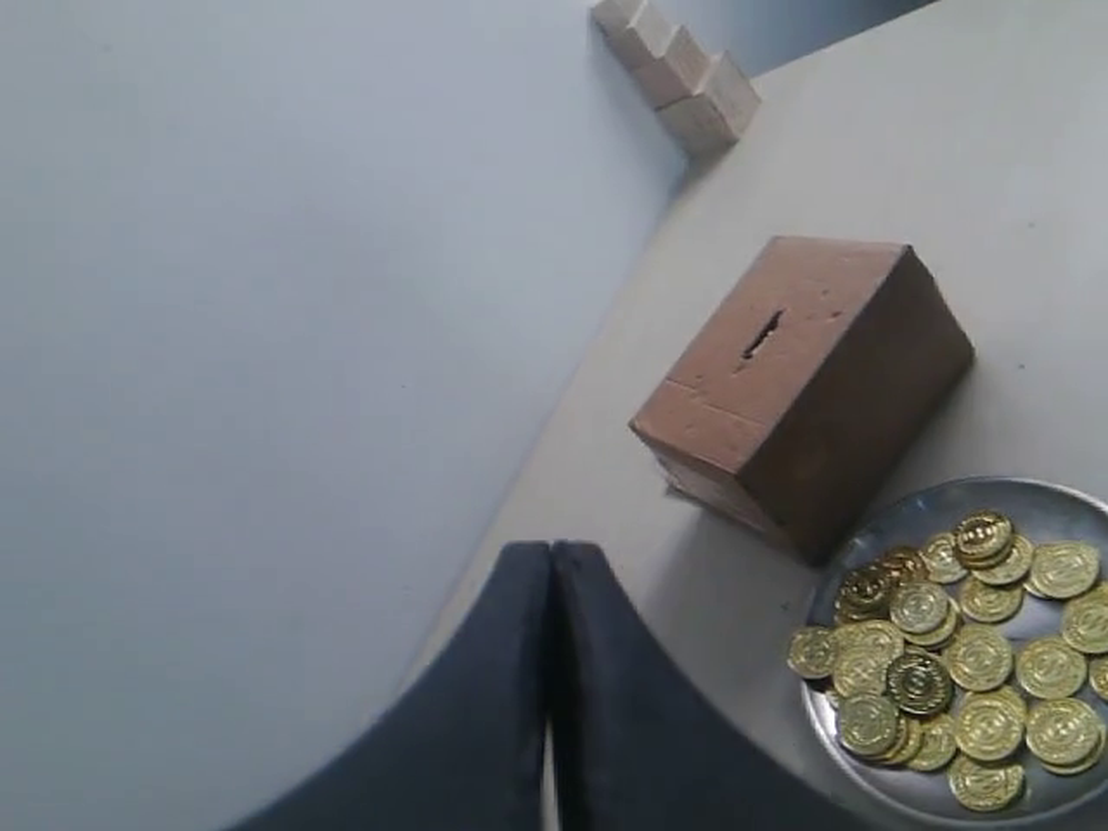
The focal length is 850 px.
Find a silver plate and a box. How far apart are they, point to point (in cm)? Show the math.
Silver plate: pixel (1048, 511), depth ≈ 48.0 cm
Box: pixel (828, 355), depth ≈ 53.2 cm
Difference in the image plane ≈ 13.7 cm
Depth difference = 53.2 - 48.0 = 5.2 cm
Straight-line distance = √(difference in the image plane² + depth difference²) = √(13.7² + 5.2²) = 14.7 cm
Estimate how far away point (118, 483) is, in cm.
64.7
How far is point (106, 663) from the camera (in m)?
0.641
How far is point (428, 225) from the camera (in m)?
0.825
